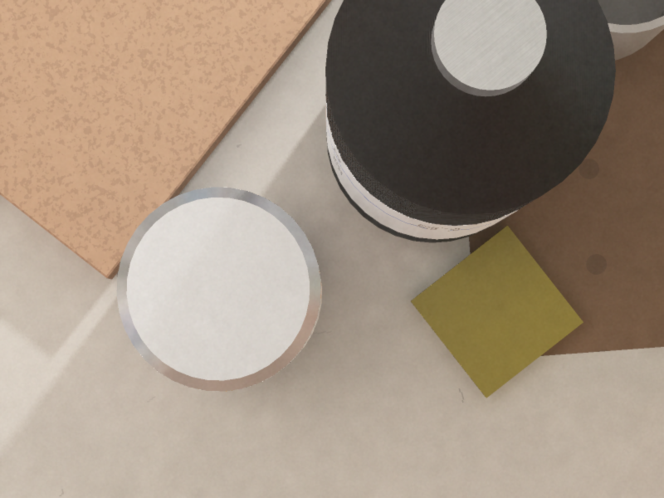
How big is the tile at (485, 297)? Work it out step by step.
Physical size: about 5.0 cm
Opposite edges: (458, 263), (534, 359)
Apparent size = sqrt((534 - 458)^2 + (359 - 263)^2) = 122 px
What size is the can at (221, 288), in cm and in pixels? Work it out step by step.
Physical size: about 7.3 cm
Opposite edges: (122, 321), (315, 257)
Apparent size = sqrt((315 - 122)^2 + (321 - 257)^2) = 203 px
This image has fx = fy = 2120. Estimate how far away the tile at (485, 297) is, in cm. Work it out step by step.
Depth = focal length * physical size / apparent size = 2120 * 5.0 / 122 = 86.9 cm
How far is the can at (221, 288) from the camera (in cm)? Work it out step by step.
Depth = focal length * physical size / apparent size = 2120 * 7.3 / 203 = 76.2 cm
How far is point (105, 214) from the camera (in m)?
0.852
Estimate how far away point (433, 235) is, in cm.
80.1
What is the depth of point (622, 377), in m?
0.872
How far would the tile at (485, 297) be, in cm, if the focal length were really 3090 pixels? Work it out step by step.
Depth = focal length * physical size / apparent size = 3090 * 5.0 / 122 = 126.6 cm
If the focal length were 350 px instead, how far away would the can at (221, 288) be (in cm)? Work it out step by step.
Depth = focal length * physical size / apparent size = 350 * 7.3 / 203 = 12.6 cm
